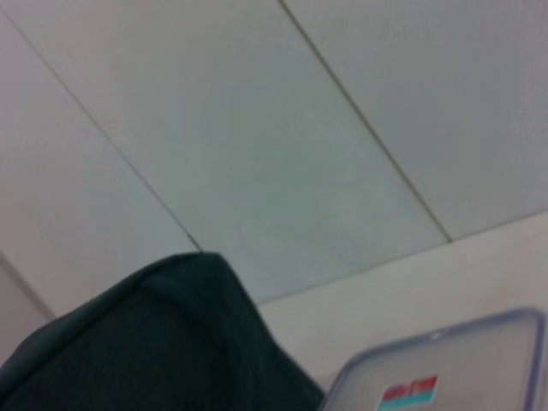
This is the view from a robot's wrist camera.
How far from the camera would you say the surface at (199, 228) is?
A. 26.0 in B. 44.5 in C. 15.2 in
A. 26.0 in
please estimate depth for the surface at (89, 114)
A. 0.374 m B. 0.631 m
B. 0.631 m
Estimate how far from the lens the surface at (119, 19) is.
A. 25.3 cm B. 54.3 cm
B. 54.3 cm
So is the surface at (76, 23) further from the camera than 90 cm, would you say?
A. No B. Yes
A. No
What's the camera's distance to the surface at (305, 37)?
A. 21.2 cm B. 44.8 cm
B. 44.8 cm
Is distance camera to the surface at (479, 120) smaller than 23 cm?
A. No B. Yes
A. No
